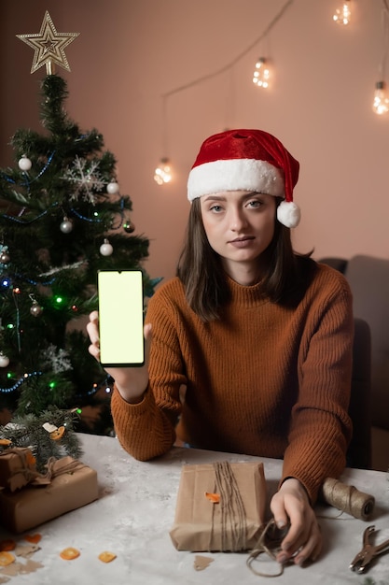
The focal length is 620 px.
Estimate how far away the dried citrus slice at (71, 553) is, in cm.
86.8
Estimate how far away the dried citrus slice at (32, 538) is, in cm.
90.8
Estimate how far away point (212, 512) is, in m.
0.906
